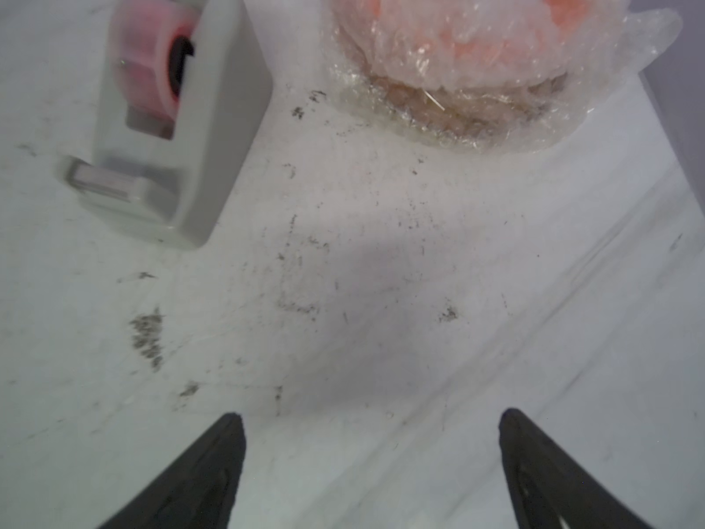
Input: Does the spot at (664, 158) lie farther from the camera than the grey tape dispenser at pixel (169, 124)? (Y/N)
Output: Y.
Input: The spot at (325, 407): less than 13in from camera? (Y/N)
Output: Y.
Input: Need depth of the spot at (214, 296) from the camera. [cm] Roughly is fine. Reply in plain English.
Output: The camera sees the spot at (214, 296) at a depth of 16cm.
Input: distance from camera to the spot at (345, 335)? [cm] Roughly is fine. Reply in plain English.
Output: The depth of the spot at (345, 335) is 16cm.
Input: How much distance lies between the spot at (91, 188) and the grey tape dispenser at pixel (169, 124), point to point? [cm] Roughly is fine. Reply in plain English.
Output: The spot at (91, 188) and the grey tape dispenser at pixel (169, 124) sit about 4cm from each other.
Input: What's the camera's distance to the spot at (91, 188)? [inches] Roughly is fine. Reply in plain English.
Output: The estimated depth of the spot at (91, 188) from the camera is 5in.
